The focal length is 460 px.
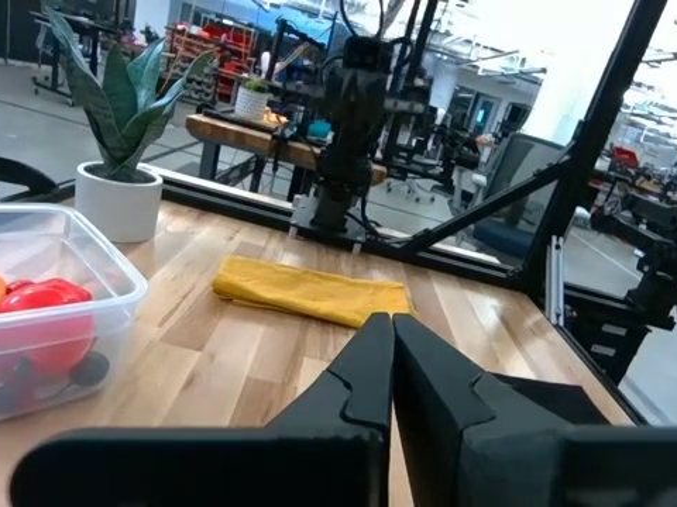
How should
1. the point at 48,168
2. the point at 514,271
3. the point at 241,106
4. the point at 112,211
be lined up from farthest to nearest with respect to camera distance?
the point at 48,168
the point at 241,106
the point at 514,271
the point at 112,211

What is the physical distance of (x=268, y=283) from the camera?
54.8 cm

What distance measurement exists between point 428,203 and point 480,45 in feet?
5.281

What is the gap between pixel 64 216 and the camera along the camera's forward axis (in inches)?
15.59

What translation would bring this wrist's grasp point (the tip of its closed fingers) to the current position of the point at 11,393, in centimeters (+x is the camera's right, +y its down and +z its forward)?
(-20.9, 6.4, 16.9)

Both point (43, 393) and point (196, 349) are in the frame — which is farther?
point (196, 349)

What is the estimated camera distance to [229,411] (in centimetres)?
34.3

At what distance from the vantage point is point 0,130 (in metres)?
4.046

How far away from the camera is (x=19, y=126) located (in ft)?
14.105

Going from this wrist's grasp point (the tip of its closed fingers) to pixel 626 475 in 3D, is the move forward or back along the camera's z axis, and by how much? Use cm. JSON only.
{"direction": "back", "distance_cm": 7.4}

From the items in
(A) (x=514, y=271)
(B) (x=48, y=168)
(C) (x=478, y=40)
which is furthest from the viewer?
(C) (x=478, y=40)

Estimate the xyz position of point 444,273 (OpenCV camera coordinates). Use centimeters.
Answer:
(18.4, 3.5, 78.4)

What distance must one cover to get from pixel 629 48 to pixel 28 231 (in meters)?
0.781

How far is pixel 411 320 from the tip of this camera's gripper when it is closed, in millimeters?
12

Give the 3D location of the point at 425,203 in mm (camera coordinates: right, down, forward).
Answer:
(913, -525, 4777)

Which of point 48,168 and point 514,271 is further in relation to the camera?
point 48,168

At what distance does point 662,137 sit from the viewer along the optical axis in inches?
174.57

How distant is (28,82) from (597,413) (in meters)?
7.037

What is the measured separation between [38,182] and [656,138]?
537.9 cm

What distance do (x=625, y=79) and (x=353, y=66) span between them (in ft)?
1.352

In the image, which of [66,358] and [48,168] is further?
[48,168]

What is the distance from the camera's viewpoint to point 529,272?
0.781 meters

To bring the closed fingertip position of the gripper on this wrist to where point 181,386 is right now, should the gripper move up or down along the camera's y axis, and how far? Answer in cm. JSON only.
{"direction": "down", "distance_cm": 8.3}

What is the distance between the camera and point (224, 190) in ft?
2.745

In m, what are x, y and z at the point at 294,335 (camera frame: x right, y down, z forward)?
(-0.045, 0.084, 0.467)

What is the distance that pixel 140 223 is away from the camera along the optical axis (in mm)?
573

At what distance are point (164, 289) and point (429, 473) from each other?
46.1cm
